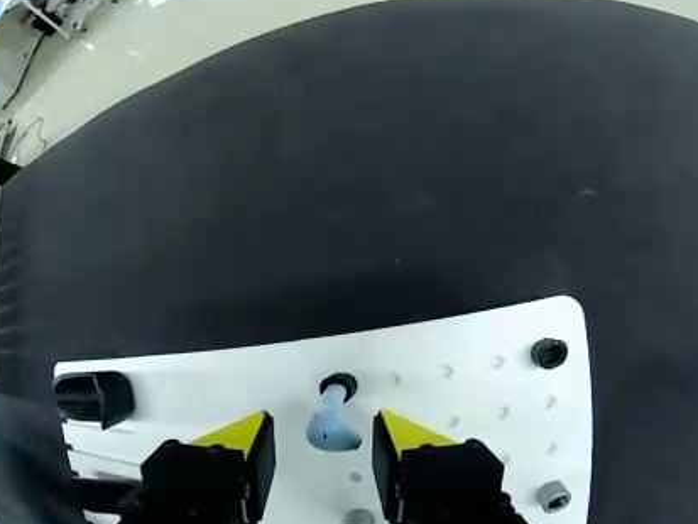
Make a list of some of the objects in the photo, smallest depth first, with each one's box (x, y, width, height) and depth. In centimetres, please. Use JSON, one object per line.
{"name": "gray metal nut", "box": [536, 480, 35, 34], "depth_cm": 10.1}
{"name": "light blue plastic part", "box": [306, 385, 56, 68], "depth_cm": 10.3}

